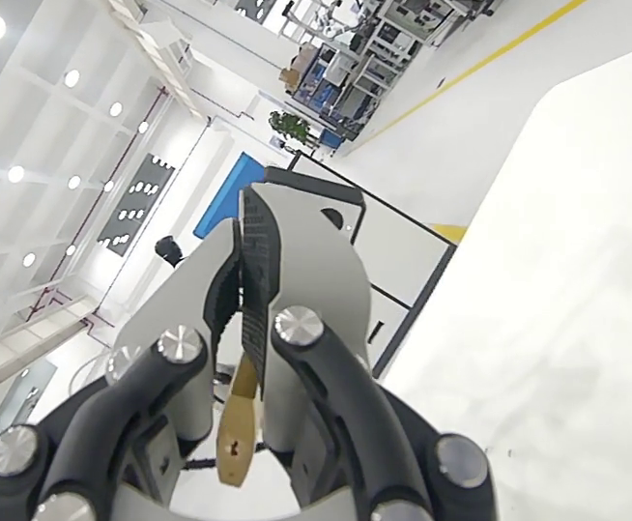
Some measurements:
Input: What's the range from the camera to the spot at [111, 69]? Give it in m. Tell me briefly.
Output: Close to 5.15 metres.
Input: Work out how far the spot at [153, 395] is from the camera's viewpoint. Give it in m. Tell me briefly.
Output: The spot at [153, 395] sits about 0.07 metres away.
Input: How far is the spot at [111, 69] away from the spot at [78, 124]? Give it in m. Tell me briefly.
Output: Approximately 0.84 metres.
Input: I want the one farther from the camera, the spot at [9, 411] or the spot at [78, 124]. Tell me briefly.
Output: That's the spot at [9, 411].
